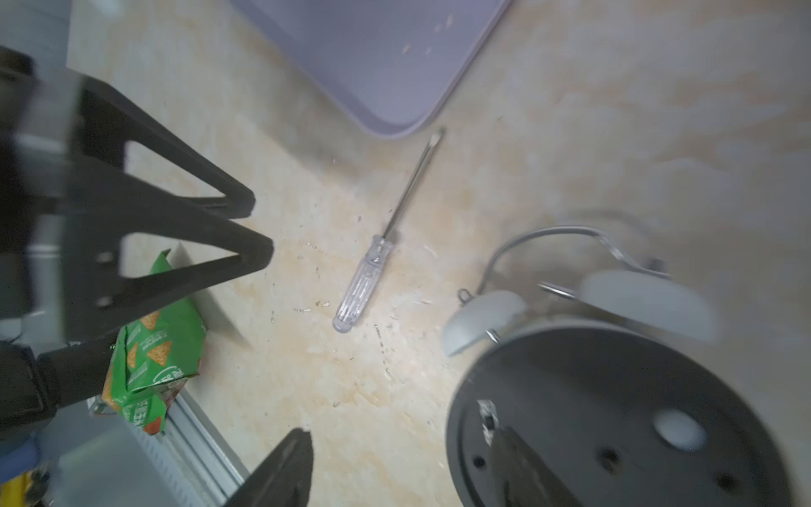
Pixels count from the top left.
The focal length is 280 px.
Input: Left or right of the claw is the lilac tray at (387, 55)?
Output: Left.
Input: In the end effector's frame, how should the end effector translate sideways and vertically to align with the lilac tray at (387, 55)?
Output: Left by 11 millimetres, up by 121 millimetres.
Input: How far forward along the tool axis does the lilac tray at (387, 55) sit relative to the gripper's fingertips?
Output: 155 millimetres.
